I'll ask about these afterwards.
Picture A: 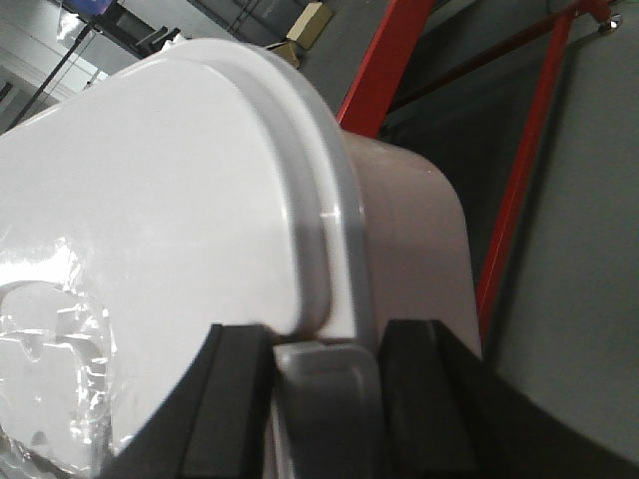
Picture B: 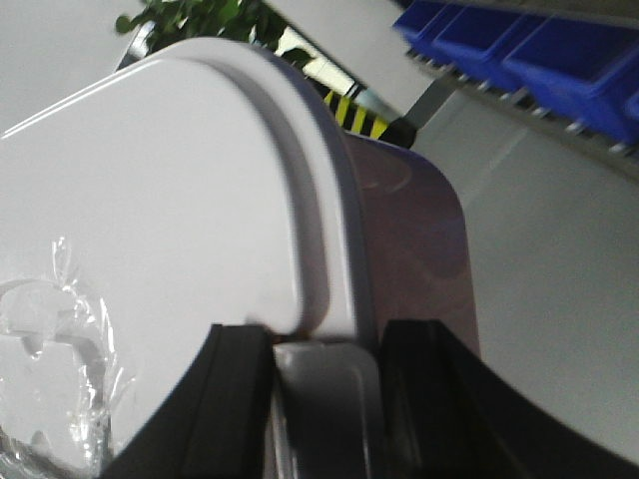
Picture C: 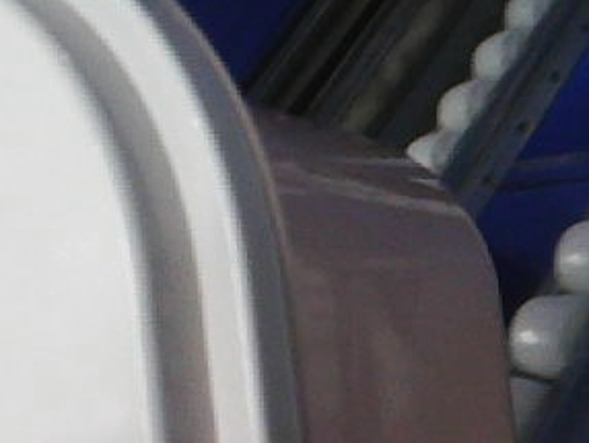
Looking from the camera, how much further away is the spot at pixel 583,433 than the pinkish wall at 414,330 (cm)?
approximately 21.0 cm
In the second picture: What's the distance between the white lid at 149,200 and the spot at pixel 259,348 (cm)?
approximately 7.3 cm
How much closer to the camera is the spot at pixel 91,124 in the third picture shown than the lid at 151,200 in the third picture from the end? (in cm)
3.1 cm
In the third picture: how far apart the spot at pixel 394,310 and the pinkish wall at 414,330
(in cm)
approximately 0.6 cm
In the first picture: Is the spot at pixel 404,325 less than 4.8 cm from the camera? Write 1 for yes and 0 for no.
0
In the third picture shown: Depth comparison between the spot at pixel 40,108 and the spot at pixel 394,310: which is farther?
the spot at pixel 394,310
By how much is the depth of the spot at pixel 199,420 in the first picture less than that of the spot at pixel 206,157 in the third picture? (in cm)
3.6 cm
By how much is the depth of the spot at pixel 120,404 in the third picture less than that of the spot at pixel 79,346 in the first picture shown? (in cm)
5.3 cm
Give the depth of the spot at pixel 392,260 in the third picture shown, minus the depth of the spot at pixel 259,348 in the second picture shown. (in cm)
4.0 cm
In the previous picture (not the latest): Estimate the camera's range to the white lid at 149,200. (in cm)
approximately 15.3 cm
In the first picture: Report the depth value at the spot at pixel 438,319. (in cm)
approximately 14.5 cm
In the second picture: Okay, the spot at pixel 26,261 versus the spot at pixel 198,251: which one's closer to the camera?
the spot at pixel 198,251
